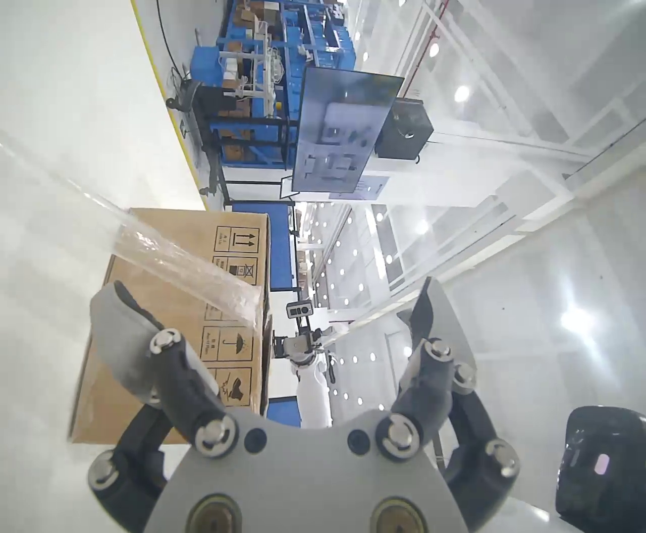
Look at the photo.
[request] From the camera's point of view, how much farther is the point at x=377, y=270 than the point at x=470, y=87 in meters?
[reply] 2.25
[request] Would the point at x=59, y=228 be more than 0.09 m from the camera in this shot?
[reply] yes
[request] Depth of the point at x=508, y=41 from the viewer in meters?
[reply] 3.50
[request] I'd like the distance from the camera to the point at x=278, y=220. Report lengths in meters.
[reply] 3.86
